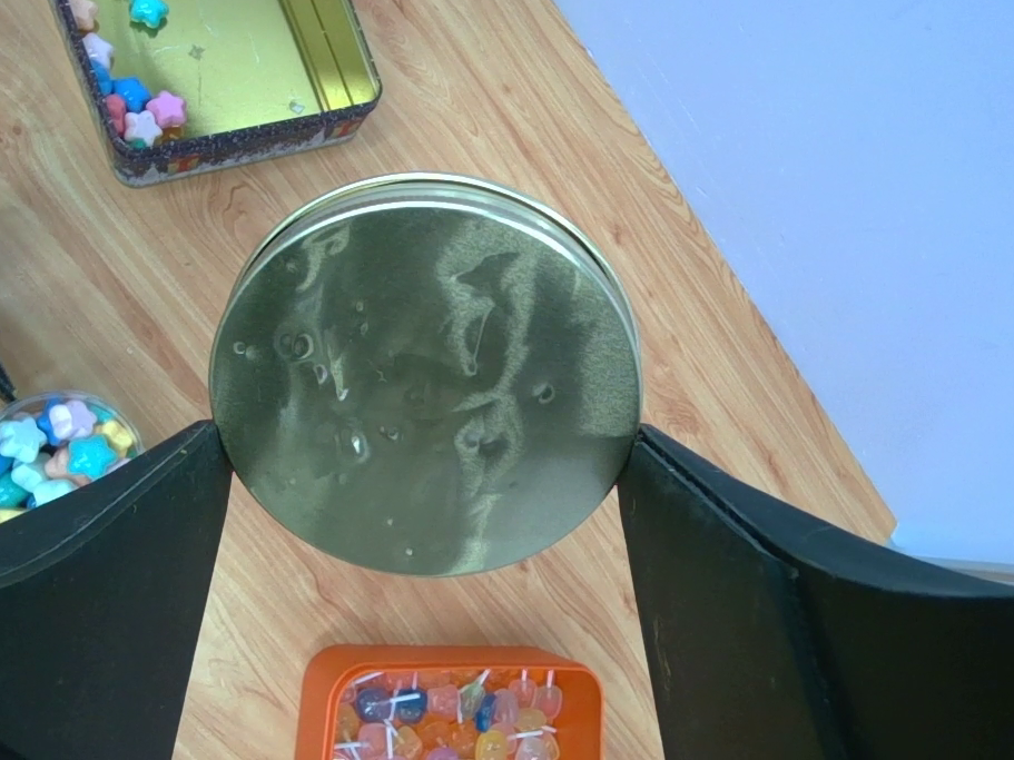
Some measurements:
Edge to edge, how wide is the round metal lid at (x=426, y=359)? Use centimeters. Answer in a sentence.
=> In reality, the round metal lid at (x=426, y=359) is 7.9 centimeters wide.
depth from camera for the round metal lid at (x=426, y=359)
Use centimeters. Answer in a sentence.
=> The camera is separated from the round metal lid at (x=426, y=359) by 13.0 centimeters.
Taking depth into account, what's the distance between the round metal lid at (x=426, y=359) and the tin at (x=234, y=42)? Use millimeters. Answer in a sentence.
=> The tin at (x=234, y=42) lies at a distance from the round metal lid at (x=426, y=359) of about 432 millimeters.
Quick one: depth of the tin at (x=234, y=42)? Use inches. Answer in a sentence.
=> The z-distance from the camera to the tin at (x=234, y=42) is 19.1 inches.
